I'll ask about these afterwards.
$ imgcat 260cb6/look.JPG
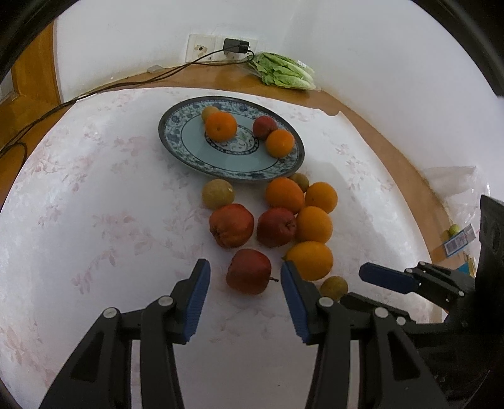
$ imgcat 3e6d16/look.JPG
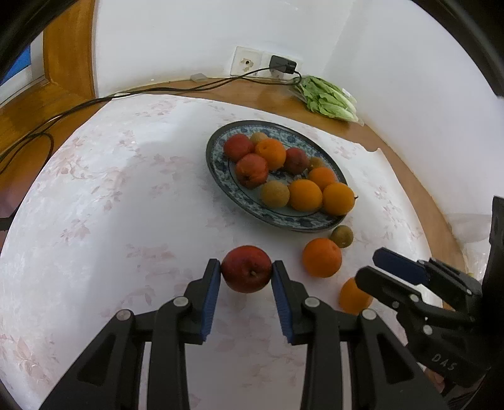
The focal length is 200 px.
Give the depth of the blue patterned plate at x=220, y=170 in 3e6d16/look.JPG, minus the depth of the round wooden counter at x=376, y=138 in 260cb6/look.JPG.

-26.6 centimetres

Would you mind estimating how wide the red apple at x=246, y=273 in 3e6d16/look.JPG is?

approximately 3.0 centimetres

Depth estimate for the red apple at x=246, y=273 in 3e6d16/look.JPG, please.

approximately 10.8 centimetres

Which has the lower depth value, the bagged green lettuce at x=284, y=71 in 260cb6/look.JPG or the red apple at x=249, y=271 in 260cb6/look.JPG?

the red apple

